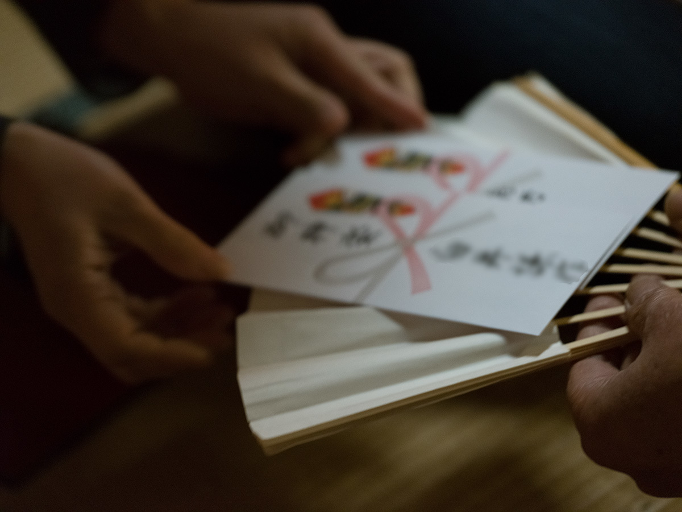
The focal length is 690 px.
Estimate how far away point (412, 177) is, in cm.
36.4
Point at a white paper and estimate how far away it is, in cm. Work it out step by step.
Pixel: (448, 231)
Edges: (219, 248), (652, 203)
Span in the image = √((652 − 219)² + (248 − 203)²) = 435 px
Actual span ≈ 20.0 cm
Depth = focal length × actual span / span in the image = 690 × 20.0 / 435 = 31.7 cm
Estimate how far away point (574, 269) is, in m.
0.276
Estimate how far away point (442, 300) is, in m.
0.286
